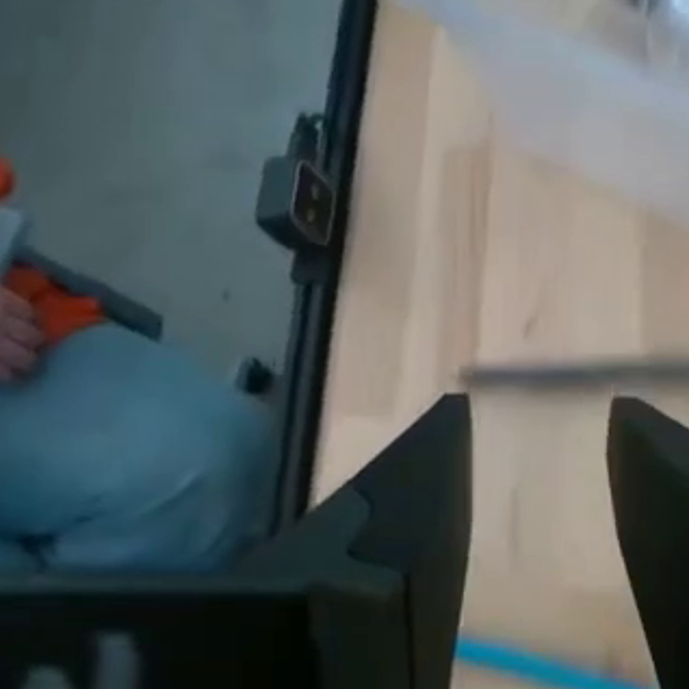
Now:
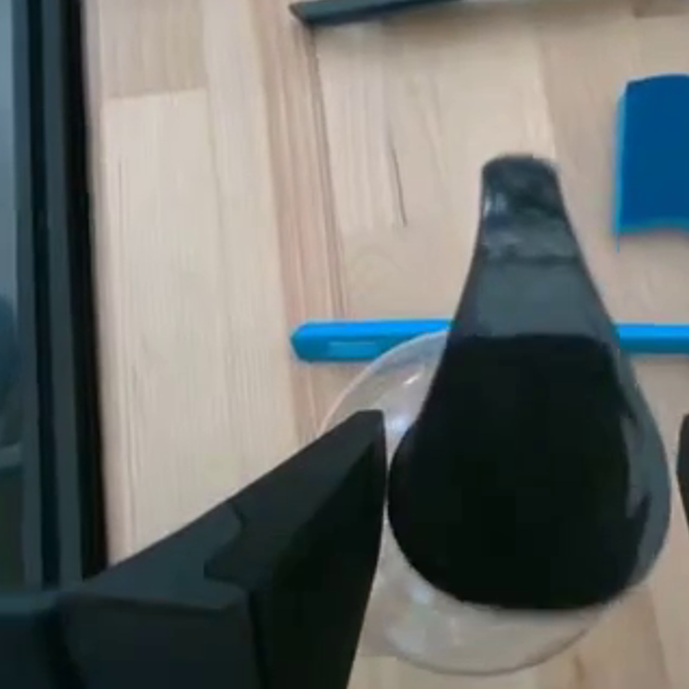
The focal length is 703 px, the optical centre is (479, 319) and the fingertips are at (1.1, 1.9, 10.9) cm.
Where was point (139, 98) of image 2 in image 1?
[355, 417]
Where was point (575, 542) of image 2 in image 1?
out of view
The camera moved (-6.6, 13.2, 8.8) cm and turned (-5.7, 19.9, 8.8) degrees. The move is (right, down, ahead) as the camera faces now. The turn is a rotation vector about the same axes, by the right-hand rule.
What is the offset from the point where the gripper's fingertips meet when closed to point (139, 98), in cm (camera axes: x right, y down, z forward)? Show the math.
Same point in image 1: (355, 417)
Lens distortion: small
With the camera's turn undone = (355, 417) rotated by (5.7, -19.9, -8.8) degrees = (93, 394)
Shift in y = 394 - 98 = 296 px
Pixels from centre = 394 - 319 = 75 px
Depth = (focal length · move down - pixels from centre · move ahead) / shift = (703 · 13.2 - 75 · 8.8) / 296 = (9279.6 - 660) / 296 = 8619.6 / 296 = 29.1 cm
Right of the camera = (x - centre x) · depth / focal length = (139 - 479) · 29.1 / 703 = -14.1 cm
Down from the camera = (y - centre y) · depth / focal length = (98 - 319) · 29.1 / 703 = -9.1 cm
Offset = (right, down, depth) - fingertips = (-14.1, -9.1, 29.1) - (1.1, 1.9, 10.9) = (-15.2, -11.0, 18.2) cm
Between the fingers? no
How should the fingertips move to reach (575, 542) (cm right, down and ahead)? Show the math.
Same point in image 1: out of view, so can't triangulate
Depth by eye ≈ 9.0 cm
Right of the camera = (x - centre x) · depth / focal length = (575 - 479) · 9.0 / 703 = 1.2 cm
Down from the camera = (y - centre y) · depth / focal length = (542 - 319) · 9.0 / 703 = 2.9 cm
Offset = (right, down, depth) - fingertips = (1.2, 2.9, 9.0) - (1.1, 1.9, 10.9) = (0.1, 1.0, -1.9) cm
Between the fingers? yes
